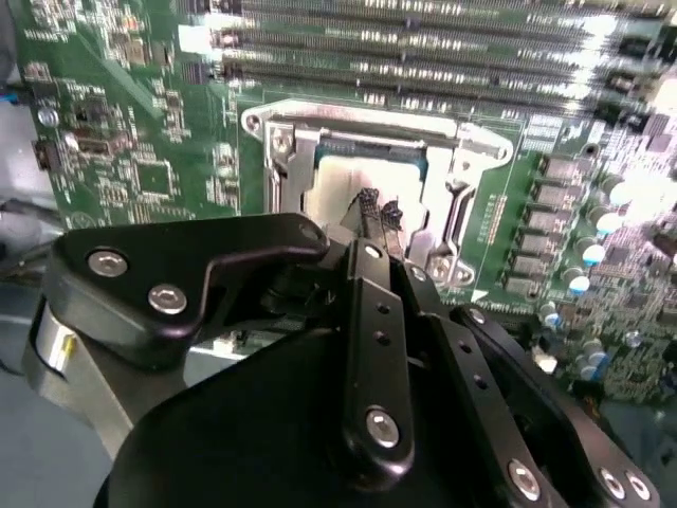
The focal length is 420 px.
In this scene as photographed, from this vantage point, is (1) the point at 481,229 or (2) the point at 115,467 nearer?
(2) the point at 115,467

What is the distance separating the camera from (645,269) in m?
0.172

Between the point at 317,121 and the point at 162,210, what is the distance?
8.4 centimetres

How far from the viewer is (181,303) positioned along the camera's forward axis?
0.072 m

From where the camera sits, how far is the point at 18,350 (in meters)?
0.210

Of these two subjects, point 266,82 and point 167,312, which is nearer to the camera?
point 167,312

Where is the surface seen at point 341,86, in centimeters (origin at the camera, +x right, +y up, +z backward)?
(0.2, 5.9, -15.0)

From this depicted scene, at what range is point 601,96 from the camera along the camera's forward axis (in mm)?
140

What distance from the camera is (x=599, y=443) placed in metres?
0.085

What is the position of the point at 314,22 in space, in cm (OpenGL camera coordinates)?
(-0.7, 7.7, -14.0)

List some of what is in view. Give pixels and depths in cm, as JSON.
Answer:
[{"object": "cpu", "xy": [350, 185], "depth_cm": 16.3}, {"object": "cover", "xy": [285, 159], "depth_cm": 16.4}]

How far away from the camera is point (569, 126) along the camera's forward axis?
0.148m

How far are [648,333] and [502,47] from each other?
145mm

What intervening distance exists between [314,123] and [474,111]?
0.058 metres

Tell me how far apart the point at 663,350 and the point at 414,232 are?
133 mm

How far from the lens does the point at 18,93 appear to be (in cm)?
15.3

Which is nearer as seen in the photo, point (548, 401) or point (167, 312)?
point (167, 312)

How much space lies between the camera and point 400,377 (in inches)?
2.91
